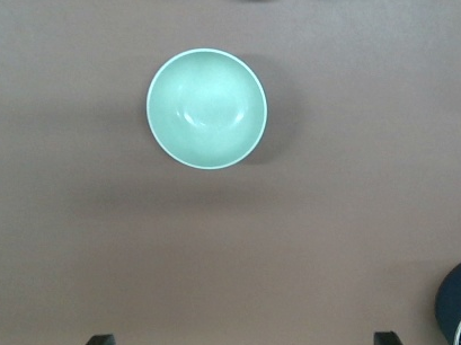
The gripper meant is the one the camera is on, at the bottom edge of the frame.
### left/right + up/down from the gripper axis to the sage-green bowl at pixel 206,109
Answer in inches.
2.7 in left, 4.0 in up

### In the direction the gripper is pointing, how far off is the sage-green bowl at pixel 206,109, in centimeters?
around 37.5 cm

